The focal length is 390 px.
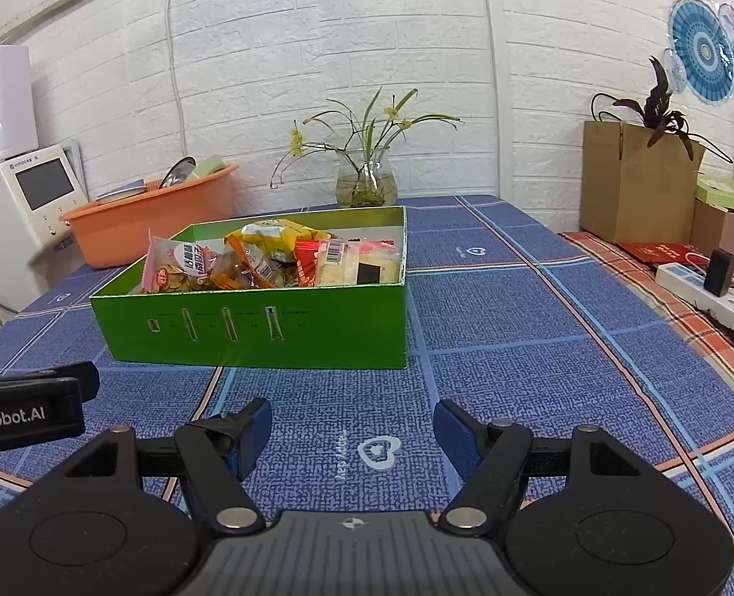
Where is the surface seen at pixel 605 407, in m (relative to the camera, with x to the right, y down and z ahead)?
(0.162, 0.072, 0.221)

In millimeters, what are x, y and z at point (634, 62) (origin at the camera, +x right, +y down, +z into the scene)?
(643, -567, 640)

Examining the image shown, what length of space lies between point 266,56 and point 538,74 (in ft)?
1.86

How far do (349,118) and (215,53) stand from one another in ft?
1.06

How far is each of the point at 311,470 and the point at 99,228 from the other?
0.58 meters

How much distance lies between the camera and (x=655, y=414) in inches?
8.05

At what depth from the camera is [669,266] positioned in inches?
20.66

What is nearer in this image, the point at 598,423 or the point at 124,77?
the point at 598,423

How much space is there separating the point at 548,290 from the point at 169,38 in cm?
85.7

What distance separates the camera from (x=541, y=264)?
0.43 metres

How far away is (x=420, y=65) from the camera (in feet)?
2.24

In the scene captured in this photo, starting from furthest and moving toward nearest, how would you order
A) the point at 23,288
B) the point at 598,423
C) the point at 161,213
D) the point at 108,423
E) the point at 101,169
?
the point at 101,169 → the point at 23,288 → the point at 161,213 → the point at 108,423 → the point at 598,423

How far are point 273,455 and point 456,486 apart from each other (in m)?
0.11

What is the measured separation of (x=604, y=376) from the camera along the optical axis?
249mm

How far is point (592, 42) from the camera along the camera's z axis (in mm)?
631

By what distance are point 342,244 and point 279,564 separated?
0.916 feet

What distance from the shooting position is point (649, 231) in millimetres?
670

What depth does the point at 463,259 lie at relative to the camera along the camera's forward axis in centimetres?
46.6

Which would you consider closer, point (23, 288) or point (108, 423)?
point (108, 423)

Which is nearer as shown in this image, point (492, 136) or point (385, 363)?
point (385, 363)

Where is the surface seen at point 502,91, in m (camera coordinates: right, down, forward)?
(0.285, -0.430, 0.699)

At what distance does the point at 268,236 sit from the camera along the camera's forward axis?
0.37 metres

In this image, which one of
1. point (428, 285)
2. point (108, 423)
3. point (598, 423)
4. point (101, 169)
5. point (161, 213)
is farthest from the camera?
point (101, 169)
